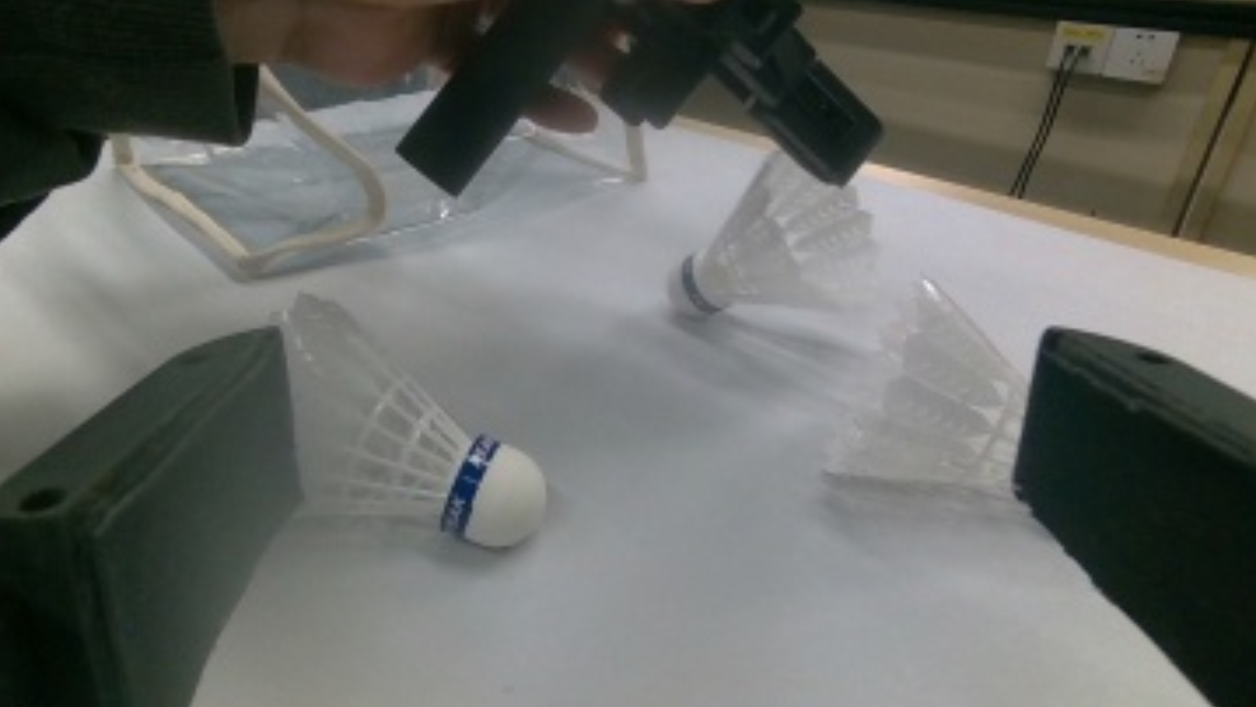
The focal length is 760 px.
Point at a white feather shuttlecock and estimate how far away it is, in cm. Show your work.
Location: (935, 435)
Edge pixels: (917, 482), (950, 300)
Size in pixels = sqrt((950 - 917)^2 + (482 - 300)^2) = 185 px
Real size ≈ 5.1 cm
Depth = focal length * real size / size in pixels = 760 * 5.1 / 185 = 21.0 cm
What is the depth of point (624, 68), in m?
0.24
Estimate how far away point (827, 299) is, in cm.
29.8
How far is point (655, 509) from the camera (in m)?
0.21
